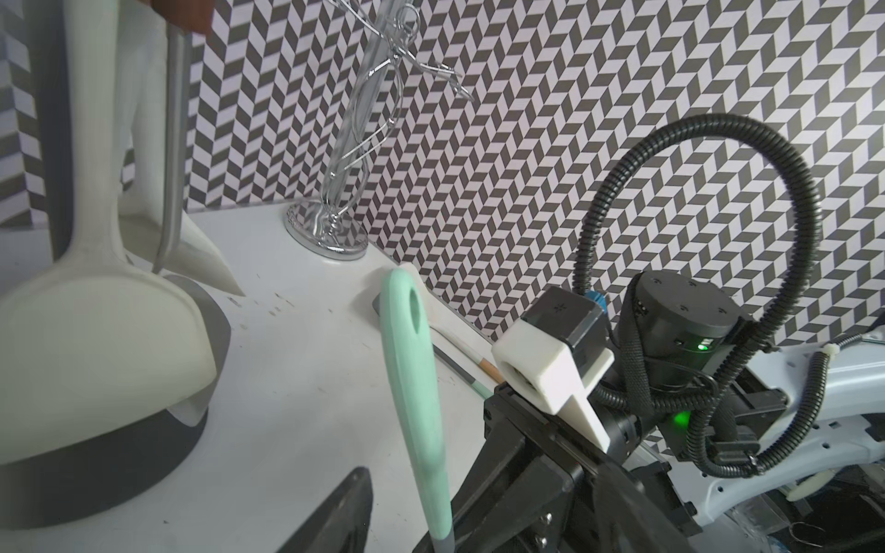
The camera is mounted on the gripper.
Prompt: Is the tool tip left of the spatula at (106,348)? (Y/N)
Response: N.

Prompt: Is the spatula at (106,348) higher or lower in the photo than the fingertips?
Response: Higher.

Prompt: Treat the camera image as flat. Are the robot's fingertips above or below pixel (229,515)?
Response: Above.

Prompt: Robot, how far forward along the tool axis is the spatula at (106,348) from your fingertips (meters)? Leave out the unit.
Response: 0.078

